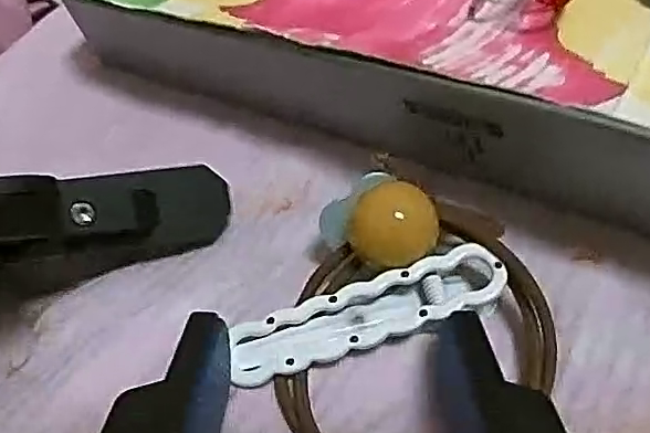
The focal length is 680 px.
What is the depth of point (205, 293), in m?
0.146
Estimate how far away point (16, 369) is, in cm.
13.7
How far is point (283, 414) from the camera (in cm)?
11.6
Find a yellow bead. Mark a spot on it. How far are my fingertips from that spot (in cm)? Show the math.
Where the fingertips would meet: pixel (330, 345), depth ≈ 12.9 cm
Yellow bead: pixel (396, 229), depth ≈ 13.0 cm
Forward = object depth - fingertip depth = 13.0 - 12.9 = 0.1 cm
Right of the fingertips ≈ 1.3 cm
Down from the fingertips ≈ -2.3 cm
Straight-line distance = √(forward² + right² + down²) = √(0.1² + 1.3² + (-2.3)²) = 2.6 cm
